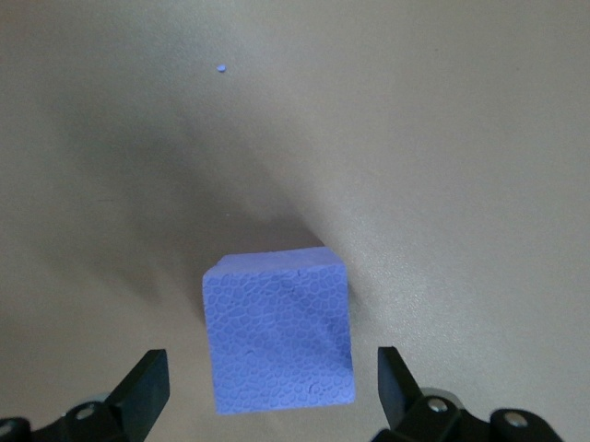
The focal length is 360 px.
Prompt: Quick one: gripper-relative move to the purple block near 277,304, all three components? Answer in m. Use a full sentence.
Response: Seen from the gripper's frame, the fingertips reach the purple block near 277,304 by moving 0.003 m right, 0.028 m up and 0.015 m back.

